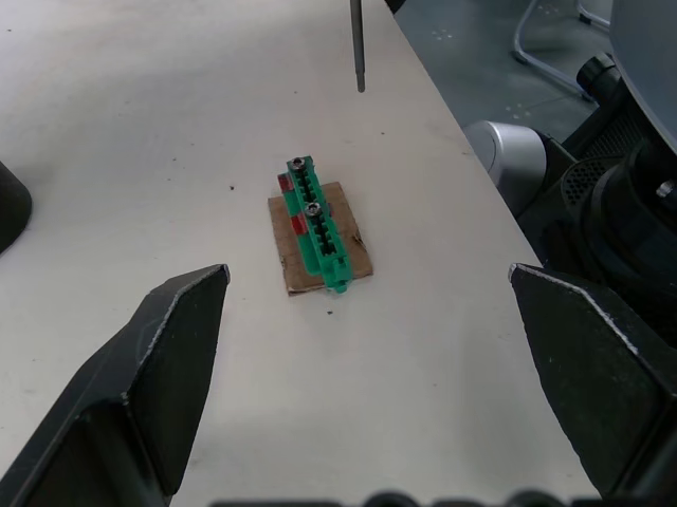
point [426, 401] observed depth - 11.3 centimetres.
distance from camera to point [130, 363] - 6.0 centimetres.
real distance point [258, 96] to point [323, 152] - 4.7 centimetres.
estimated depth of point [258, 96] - 18.6 centimetres.
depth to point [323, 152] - 16.6 centimetres.
